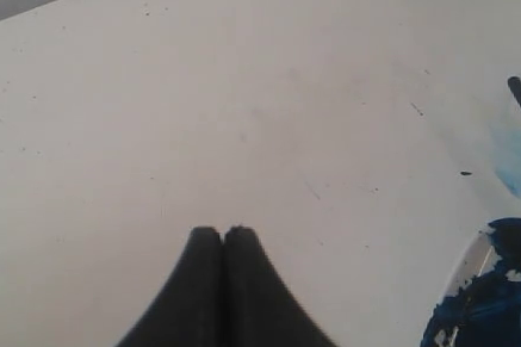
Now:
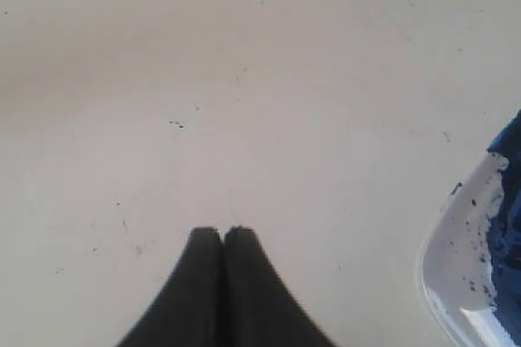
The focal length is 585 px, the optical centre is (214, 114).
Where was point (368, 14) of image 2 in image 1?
[284, 218]
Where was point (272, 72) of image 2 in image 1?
hidden
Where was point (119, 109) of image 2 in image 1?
out of view
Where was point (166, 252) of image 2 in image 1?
out of view
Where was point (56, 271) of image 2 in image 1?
out of view
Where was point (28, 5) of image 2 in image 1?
out of view
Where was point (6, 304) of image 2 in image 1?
out of view
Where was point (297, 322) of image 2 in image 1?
on the gripper
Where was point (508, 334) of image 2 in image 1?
out of view
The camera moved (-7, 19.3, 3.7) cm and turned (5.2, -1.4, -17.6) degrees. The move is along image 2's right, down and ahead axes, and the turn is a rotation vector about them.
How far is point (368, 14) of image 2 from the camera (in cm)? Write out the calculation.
In image 1: (284, 218)
Lens distortion: small
Without the rotation = (284, 218) rotated by (-5.2, 1.4, 17.6) degrees = (256, 292)
Parallax in y = 292 - 14 = 278 px
Pixels from centre = 292 - 114 = 178 px
Depth = (focal length * move down - pixels from centre * move ahead) / parallax = (585 * 19.3 - 178 * 3.7) / 278 = (11290.5 - 658.6) / 278 = 10631.9 / 278 = 38.2 cm
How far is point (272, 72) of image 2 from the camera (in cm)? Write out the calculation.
In image 1: hidden, so can't triangulate
Estimated depth: about 34.8 cm
